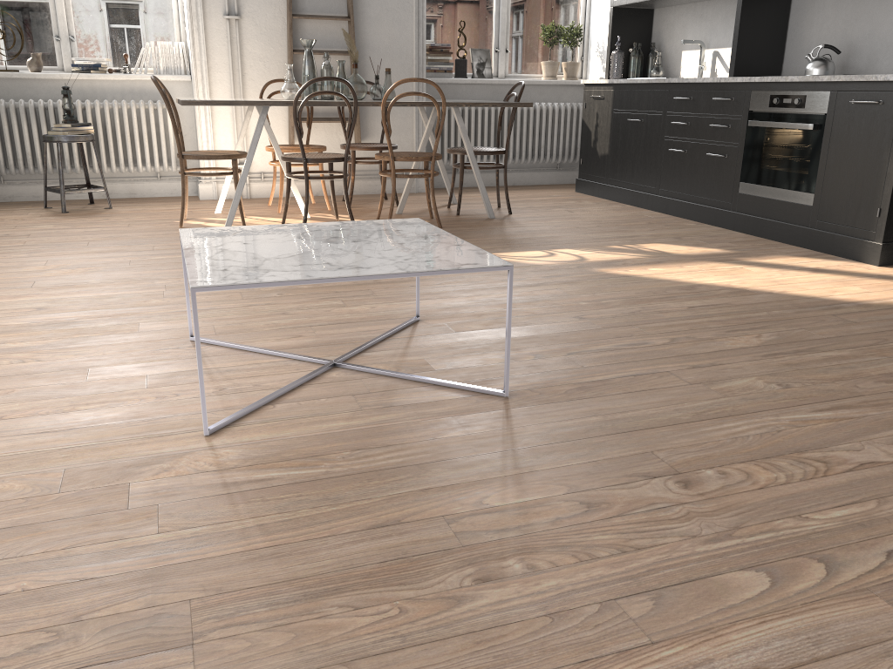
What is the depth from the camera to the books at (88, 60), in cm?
591.6
